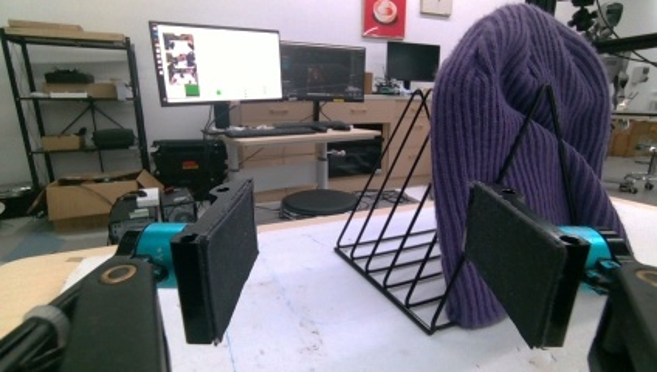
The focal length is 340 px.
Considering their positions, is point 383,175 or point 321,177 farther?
point 383,175

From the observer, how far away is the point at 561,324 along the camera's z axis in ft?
0.23

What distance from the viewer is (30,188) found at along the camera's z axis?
239.0 centimetres

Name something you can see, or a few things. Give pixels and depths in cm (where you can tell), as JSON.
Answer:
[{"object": "rack", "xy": [394, 256]}, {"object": "beanie", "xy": [510, 140], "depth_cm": 24.0}]

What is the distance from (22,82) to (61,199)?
1.14 metres

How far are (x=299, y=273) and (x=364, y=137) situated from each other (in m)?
1.52

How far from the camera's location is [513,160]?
24.9cm

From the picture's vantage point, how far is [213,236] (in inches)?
2.94

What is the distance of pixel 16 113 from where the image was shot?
2419 mm

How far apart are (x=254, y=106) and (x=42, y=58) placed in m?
1.60

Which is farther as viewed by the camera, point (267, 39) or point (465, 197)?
point (267, 39)

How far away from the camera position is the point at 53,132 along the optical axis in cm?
262.1

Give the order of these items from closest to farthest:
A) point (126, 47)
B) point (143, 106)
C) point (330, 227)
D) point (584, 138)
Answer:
point (584, 138) → point (330, 227) → point (126, 47) → point (143, 106)

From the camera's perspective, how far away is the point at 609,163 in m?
3.92

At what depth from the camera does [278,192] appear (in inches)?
91.59

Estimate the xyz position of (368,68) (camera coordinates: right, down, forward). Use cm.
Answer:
(38.3, -114.9, 331.0)

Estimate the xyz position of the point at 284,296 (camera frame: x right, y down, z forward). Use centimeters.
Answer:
(-3.9, 9.7, 29.4)

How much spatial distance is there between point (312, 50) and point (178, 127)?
4.991ft
